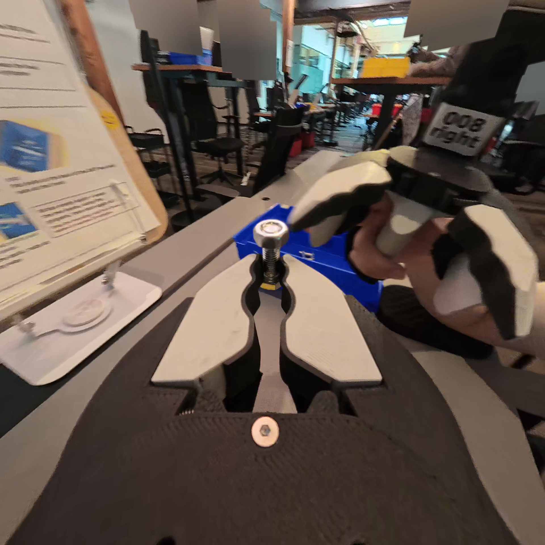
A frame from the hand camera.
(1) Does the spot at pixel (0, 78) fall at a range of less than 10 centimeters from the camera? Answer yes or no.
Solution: no
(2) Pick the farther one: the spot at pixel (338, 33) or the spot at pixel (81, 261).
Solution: The spot at pixel (338, 33), I'd say.
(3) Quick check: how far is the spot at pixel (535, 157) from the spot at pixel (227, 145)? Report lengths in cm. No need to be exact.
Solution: Roughly 268 centimeters.
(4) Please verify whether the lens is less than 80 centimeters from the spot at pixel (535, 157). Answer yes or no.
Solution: no
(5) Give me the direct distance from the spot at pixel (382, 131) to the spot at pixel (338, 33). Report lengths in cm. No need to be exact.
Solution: They're about 483 centimeters apart.
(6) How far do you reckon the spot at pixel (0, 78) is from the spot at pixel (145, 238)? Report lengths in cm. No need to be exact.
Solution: Around 22 centimeters.
